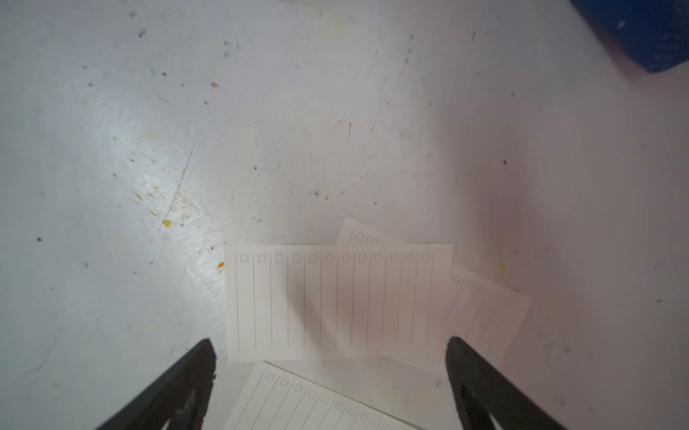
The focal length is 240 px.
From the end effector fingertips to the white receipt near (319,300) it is 2.4 inches.
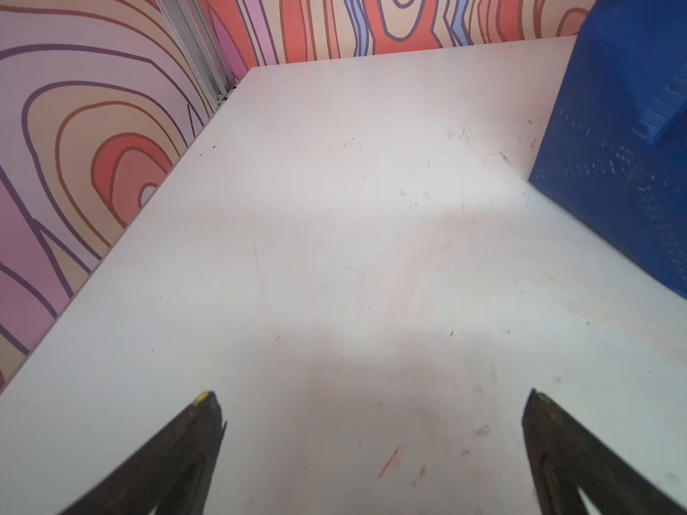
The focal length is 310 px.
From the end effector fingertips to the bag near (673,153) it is 6.5 inches.
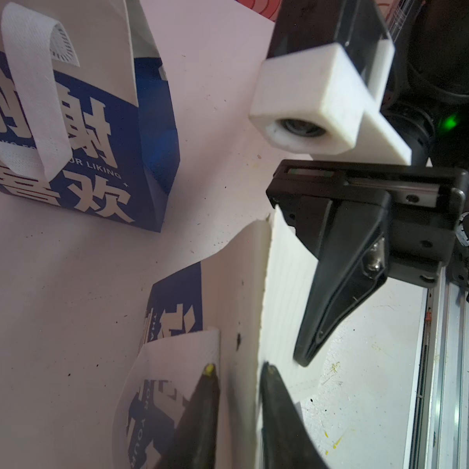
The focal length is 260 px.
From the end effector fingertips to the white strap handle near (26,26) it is 7.7 inches.
